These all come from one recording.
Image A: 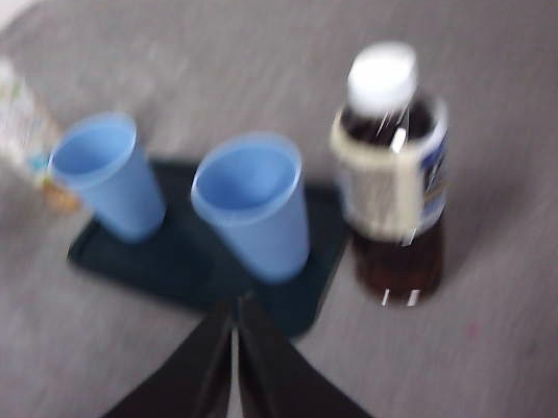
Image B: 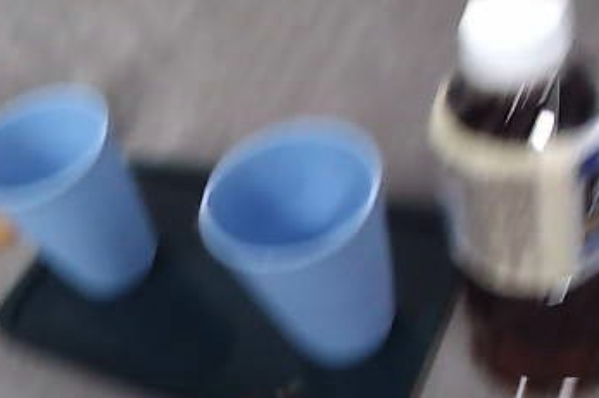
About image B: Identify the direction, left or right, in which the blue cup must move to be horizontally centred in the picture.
Right.
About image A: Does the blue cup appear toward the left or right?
Left.
